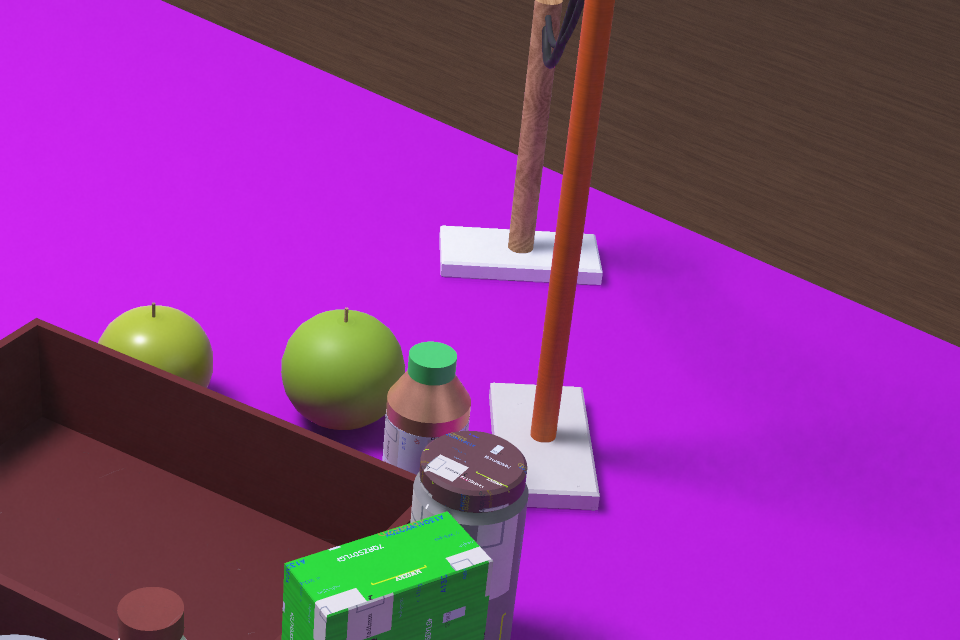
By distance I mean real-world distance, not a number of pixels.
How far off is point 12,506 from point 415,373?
0.870ft

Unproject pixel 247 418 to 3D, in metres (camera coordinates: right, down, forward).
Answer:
(-0.143, 0.060, 1.064)

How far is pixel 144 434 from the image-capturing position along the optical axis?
1118 mm

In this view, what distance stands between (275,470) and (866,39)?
11.200 ft

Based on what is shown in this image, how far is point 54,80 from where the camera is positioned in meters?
1.616

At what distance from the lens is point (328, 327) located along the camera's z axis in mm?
1152

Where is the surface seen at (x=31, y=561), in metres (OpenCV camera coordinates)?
(-0.269, 0.145, 1.037)

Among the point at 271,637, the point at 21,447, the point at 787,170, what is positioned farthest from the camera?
the point at 787,170

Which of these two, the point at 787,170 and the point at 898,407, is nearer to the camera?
the point at 898,407

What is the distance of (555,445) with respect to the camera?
3.822 ft

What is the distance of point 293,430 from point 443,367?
9.9 centimetres

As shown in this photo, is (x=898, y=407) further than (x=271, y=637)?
Yes

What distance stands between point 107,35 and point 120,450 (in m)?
0.697

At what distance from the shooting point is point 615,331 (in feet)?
4.344

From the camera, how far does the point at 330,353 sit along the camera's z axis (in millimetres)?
1139

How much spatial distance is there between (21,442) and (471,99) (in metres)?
2.661

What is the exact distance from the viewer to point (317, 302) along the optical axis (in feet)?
4.338

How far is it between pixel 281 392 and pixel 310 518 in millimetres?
162

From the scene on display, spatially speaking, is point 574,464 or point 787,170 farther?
point 787,170

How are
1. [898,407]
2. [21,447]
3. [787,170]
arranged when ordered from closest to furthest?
[21,447], [898,407], [787,170]

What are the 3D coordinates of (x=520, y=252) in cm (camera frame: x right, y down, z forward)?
(3.2, -5.4, 138.3)

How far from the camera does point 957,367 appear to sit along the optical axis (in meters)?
1.323

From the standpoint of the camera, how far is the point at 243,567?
1.050 metres
